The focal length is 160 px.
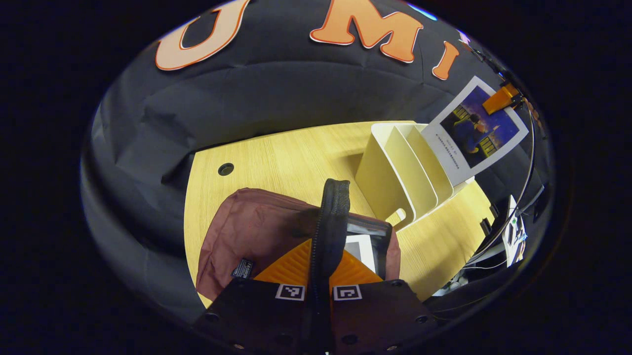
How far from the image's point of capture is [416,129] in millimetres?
349

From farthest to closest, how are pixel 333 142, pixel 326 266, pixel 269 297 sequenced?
pixel 333 142 > pixel 326 266 > pixel 269 297

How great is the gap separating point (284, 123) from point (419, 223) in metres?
0.573

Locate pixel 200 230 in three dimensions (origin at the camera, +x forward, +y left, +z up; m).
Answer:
(0.316, 0.302, -0.148)

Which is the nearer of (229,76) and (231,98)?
(229,76)

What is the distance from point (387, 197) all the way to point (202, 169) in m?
0.562

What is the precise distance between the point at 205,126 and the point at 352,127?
56.9cm

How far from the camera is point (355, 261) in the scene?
0.331ft

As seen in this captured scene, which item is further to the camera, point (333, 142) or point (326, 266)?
point (333, 142)

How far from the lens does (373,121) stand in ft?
2.218

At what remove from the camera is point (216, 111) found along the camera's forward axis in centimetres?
35.7

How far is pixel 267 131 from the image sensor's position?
0.525 meters

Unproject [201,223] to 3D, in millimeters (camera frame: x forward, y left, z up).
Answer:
(329, 303, -130)

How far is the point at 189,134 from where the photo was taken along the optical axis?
37.9 cm

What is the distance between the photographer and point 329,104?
494 millimetres

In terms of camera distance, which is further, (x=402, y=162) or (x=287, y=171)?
(x=287, y=171)

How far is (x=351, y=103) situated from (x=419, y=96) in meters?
0.356

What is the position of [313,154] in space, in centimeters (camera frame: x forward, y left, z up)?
(51.2, 0.6, 9.9)

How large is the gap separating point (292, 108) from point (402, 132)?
1.145 ft

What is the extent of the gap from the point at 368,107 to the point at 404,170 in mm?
377

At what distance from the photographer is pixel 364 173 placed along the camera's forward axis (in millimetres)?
405

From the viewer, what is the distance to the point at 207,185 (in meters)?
0.404

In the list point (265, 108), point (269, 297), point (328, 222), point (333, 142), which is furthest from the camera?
point (333, 142)
